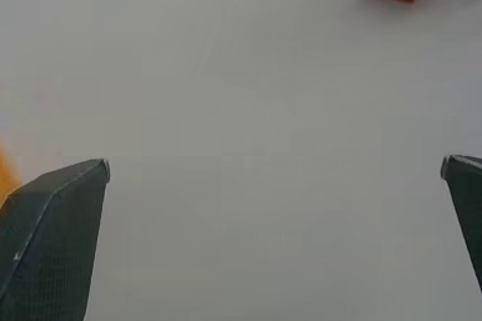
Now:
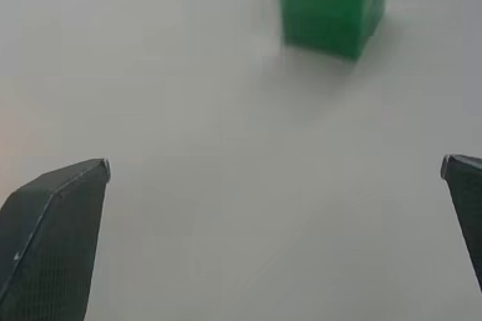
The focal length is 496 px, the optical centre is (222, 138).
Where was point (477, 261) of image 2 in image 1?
on the gripper
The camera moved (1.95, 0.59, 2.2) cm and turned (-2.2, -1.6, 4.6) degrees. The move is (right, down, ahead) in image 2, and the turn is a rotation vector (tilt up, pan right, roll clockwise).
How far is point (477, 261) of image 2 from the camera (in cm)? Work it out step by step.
In image 1: it moves with the camera, so can't triangulate
Estimated depth ≈ 8.9 cm
